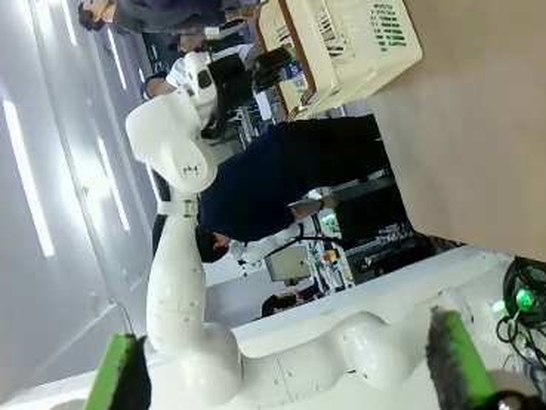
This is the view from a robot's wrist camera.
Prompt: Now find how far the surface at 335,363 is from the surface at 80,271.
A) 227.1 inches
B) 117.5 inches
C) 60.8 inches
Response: B

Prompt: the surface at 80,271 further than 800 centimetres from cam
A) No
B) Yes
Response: A

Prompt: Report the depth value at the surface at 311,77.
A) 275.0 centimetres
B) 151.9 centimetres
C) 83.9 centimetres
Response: C

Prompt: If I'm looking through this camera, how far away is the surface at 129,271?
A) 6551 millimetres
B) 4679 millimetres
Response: B

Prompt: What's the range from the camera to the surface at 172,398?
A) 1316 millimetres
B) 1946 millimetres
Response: B

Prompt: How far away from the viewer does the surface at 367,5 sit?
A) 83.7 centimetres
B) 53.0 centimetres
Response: A

